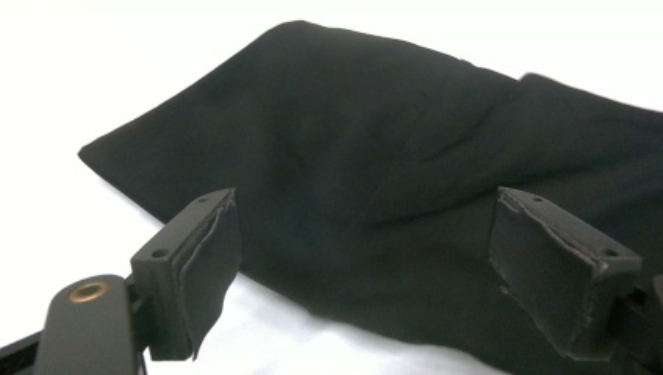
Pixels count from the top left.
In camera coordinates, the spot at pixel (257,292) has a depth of 13.4 centimeters.
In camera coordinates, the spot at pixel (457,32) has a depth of 26.5 centimeters.
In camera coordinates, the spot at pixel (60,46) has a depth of 20.6 centimeters.
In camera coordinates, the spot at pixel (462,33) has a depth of 26.5 centimeters.
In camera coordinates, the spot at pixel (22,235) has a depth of 14.3 centimeters.
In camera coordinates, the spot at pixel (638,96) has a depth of 25.2 centimeters.
